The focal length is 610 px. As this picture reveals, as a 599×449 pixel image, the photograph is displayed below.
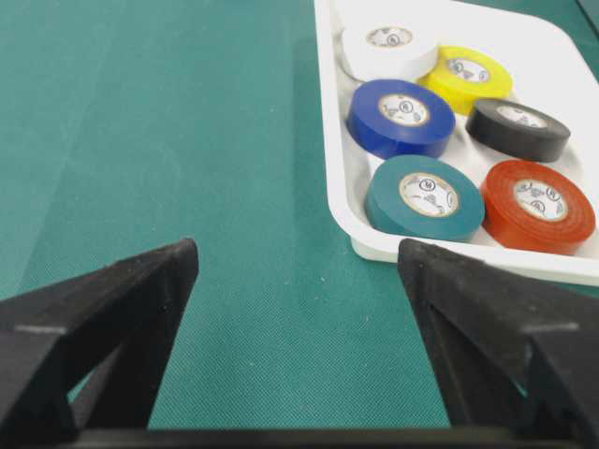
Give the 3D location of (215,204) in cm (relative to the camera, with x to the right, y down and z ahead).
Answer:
(-4.8, -1.8, 36.3)

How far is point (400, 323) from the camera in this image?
0.33 m

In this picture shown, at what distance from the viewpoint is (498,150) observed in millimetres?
422

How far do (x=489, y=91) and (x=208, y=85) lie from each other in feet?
0.70

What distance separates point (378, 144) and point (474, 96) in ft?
0.33

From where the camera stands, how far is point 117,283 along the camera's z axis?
112 millimetres

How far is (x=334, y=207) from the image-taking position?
0.32 m

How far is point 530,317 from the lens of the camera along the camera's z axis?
93 millimetres

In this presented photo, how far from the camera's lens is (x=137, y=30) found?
1.544 feet

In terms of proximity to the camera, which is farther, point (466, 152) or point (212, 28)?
point (212, 28)

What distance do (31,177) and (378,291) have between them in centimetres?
20.9

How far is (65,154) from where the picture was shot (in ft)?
1.20

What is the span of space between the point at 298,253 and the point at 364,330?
0.197 feet

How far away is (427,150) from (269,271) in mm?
149

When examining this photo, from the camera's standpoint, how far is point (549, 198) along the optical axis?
40.5 centimetres

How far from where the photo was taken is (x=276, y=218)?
36.4 cm

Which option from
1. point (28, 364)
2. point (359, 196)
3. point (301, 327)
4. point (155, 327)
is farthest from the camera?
point (359, 196)

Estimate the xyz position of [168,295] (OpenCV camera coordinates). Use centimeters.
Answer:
(-2.8, 1.3, 13.3)

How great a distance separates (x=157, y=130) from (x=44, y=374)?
333 mm

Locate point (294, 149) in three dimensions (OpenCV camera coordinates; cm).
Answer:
(-0.1, -5.7, 41.1)

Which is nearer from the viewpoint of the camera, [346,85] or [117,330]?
[117,330]

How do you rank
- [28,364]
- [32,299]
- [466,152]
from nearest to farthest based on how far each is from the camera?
[28,364] → [32,299] → [466,152]

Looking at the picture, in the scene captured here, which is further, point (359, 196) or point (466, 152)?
point (466, 152)
